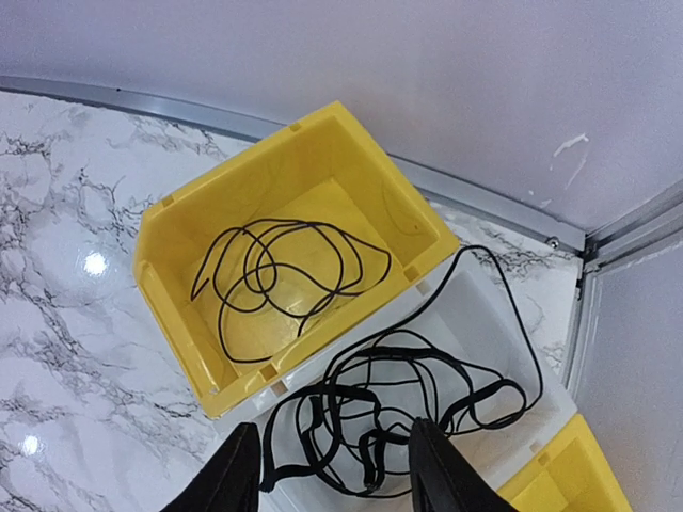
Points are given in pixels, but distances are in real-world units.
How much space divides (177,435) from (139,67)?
32.5 centimetres

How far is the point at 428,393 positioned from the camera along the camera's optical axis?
0.240 metres

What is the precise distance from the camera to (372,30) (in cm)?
19.4

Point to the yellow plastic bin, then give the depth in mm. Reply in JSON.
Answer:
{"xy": [172, 228], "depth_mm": 214}

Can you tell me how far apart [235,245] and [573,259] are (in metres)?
0.285

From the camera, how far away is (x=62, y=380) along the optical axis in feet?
0.774

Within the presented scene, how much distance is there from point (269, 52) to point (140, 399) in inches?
10.77

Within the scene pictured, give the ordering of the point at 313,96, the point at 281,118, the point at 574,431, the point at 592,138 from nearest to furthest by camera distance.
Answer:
the point at 574,431 < the point at 592,138 < the point at 313,96 < the point at 281,118

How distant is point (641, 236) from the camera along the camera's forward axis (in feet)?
0.766

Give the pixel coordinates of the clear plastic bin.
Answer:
(486,309)

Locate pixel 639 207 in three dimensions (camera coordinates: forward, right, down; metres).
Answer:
(0.233, 0.258, -0.039)

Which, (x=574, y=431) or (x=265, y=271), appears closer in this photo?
(x=574, y=431)

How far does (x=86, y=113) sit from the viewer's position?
0.315 m

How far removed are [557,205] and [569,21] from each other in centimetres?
18.7

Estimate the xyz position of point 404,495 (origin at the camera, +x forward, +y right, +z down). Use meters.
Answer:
(0.217, 0.051, 0.169)

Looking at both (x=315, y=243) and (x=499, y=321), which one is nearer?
(x=499, y=321)

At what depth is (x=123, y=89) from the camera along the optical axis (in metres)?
0.326

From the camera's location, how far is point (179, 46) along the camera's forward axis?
9.92 inches

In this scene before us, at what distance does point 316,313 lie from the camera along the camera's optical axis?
0.255 m
